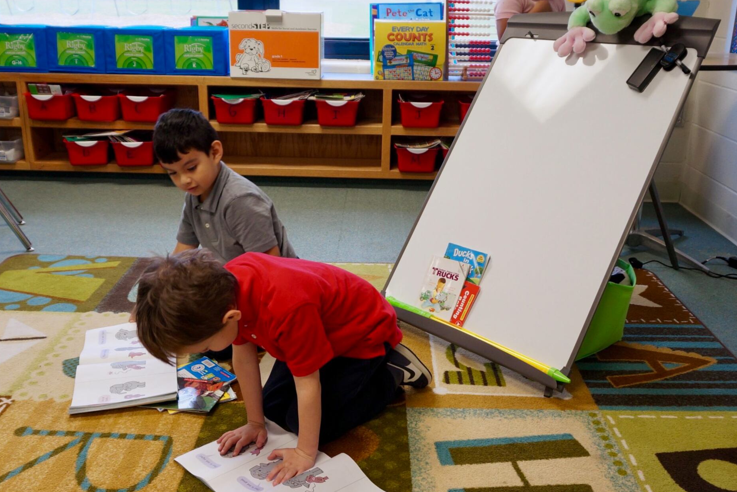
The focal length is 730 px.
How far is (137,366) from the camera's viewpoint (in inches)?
75.7

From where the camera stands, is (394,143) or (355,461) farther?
(394,143)

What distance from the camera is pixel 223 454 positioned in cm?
156

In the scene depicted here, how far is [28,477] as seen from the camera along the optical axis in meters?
1.52

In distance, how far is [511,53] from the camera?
2.17 m

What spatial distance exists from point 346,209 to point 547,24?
5.14 ft

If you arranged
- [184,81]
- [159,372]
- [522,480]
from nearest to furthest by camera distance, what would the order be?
1. [522,480]
2. [159,372]
3. [184,81]

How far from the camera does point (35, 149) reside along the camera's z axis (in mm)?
3847

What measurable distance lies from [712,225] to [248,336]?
2566mm

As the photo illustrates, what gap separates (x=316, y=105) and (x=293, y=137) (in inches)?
12.9

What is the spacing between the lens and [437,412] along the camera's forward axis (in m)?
1.77

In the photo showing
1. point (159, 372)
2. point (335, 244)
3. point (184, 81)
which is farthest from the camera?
point (184, 81)

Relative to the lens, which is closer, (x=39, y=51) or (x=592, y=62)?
(x=592, y=62)

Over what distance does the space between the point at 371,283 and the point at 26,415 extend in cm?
108

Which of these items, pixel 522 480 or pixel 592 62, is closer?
pixel 522 480

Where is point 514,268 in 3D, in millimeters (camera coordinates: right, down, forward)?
(394, 60, 1944)

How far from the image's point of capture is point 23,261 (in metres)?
2.71

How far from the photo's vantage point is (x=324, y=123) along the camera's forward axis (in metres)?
3.71

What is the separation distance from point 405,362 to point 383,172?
2109 mm

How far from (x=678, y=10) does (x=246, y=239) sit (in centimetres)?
136

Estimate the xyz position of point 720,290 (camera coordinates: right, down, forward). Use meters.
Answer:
(1.26, 0.16, 2.53)

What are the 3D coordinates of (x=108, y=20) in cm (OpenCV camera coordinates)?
(-142, -123, 410)

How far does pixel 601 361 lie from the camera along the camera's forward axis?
2031 mm
